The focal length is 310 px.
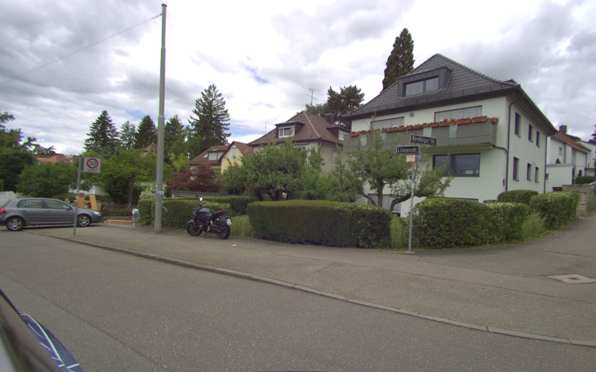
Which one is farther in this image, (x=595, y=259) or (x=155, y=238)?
(x=155, y=238)

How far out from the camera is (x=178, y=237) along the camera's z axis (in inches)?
430

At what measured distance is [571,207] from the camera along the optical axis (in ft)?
39.0

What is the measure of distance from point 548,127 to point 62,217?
110 feet

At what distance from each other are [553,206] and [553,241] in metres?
2.52

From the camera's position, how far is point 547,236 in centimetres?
984

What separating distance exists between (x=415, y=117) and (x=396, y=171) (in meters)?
12.3

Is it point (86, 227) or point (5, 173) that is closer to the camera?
point (86, 227)

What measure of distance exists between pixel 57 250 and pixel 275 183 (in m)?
7.43

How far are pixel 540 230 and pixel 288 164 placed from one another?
9201mm

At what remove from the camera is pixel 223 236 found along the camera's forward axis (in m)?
10.4

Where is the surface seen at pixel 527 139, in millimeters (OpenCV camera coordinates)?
(16322, -3061, 21593)

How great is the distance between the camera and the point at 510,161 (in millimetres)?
18407

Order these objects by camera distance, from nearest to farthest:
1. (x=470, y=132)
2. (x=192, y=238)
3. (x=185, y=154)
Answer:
1. (x=192, y=238)
2. (x=470, y=132)
3. (x=185, y=154)

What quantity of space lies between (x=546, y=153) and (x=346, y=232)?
27427mm

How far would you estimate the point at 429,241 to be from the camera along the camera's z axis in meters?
8.05

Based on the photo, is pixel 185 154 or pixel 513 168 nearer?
pixel 513 168

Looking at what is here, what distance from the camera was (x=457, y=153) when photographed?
1932 cm

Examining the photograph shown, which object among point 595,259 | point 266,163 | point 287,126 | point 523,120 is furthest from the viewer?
point 287,126

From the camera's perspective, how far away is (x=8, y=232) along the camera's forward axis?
45.1 feet

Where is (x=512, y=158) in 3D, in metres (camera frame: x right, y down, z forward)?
(13.39, -1.59, 18.88)

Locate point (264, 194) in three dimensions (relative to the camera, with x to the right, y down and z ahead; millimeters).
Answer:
(-1405, 451, 14743)

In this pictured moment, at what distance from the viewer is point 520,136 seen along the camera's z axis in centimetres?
2015
